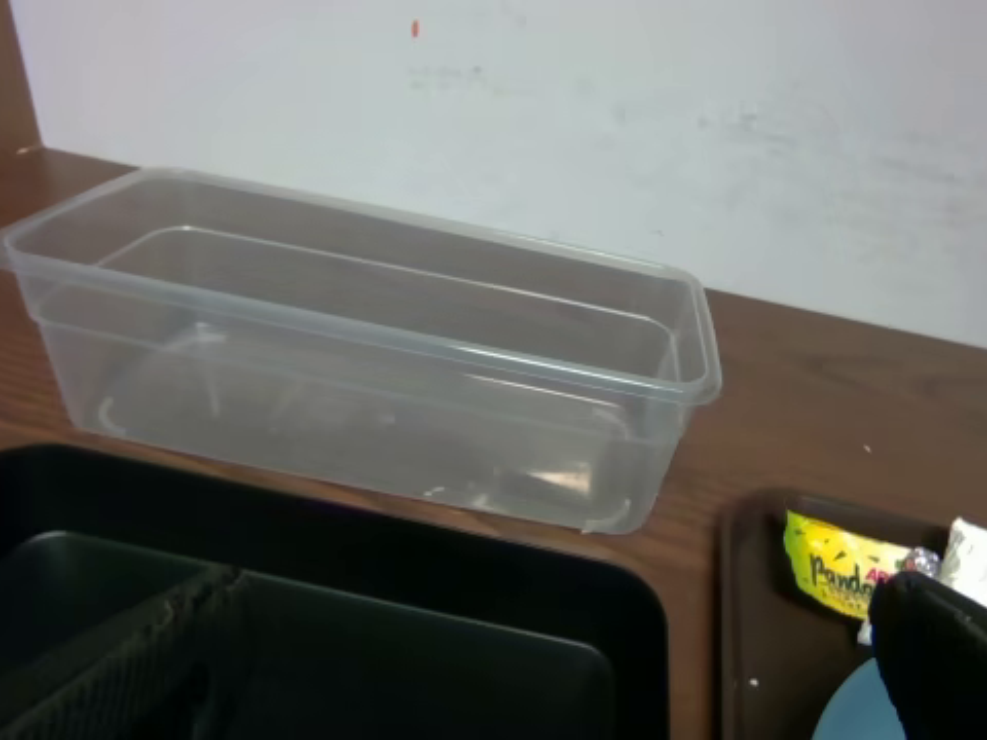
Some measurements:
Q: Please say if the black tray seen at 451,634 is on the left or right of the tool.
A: For the black tray seen at 451,634, it's left.
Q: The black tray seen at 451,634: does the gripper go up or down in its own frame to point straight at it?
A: Shift down.
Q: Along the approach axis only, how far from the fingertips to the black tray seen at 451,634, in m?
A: I'd say 0.124 m.
